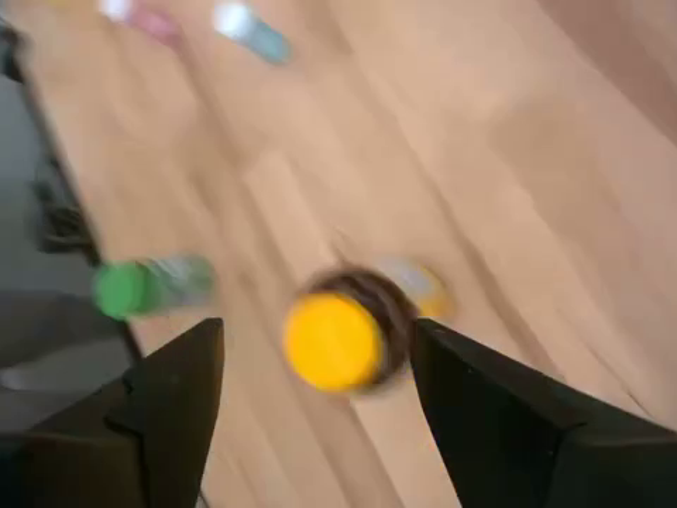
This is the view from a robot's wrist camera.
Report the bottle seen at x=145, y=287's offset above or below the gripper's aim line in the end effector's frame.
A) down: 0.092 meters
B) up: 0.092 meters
A) down: 0.092 meters
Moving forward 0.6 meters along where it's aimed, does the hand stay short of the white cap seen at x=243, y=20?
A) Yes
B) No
B) No
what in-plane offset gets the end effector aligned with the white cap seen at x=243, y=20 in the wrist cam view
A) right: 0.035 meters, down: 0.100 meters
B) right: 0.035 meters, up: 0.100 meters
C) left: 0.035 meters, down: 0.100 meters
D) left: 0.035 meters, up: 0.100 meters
D) left: 0.035 meters, up: 0.100 meters
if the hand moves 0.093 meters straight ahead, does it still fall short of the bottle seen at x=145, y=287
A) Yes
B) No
A) Yes
